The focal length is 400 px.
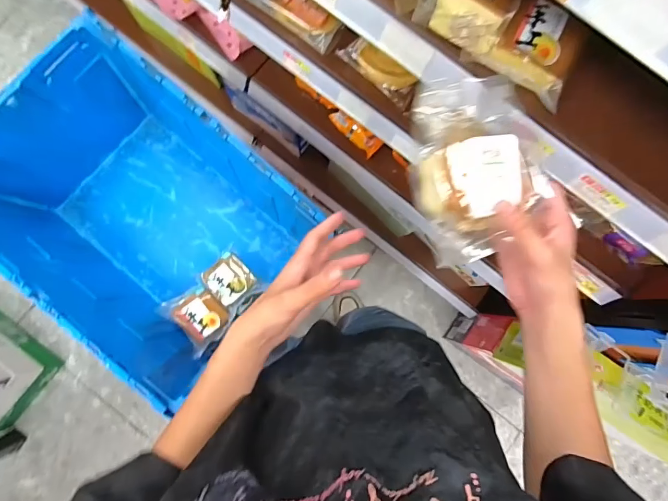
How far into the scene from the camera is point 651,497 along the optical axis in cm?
147.3

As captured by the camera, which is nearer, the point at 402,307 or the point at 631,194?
the point at 631,194

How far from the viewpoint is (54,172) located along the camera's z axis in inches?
34.74

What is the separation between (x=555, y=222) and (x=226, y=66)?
925 millimetres

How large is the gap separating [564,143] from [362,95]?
36.7cm

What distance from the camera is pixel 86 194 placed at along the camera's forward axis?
3.127 feet

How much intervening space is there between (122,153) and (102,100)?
0.485ft

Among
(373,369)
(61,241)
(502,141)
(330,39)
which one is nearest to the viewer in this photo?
(502,141)

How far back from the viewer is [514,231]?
1.133 feet

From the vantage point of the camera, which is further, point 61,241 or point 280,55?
point 61,241

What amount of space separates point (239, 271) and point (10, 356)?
0.887 metres

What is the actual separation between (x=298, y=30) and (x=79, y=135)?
1.804ft

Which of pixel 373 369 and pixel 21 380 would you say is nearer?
pixel 373 369

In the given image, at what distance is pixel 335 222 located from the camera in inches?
17.52

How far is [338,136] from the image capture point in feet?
3.326

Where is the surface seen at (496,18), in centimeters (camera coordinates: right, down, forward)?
(18.0, -25.8, 43.8)

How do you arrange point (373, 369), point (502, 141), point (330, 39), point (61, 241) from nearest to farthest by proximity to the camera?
point (502, 141), point (373, 369), point (330, 39), point (61, 241)

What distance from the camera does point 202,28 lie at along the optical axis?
0.988 meters

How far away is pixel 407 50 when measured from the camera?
511mm

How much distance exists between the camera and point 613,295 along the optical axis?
2.315 ft

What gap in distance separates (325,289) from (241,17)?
0.638 meters

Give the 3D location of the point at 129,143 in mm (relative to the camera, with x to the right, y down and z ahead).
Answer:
(-504, -265, 976)

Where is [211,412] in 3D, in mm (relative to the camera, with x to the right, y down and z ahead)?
(-120, 158, 387)
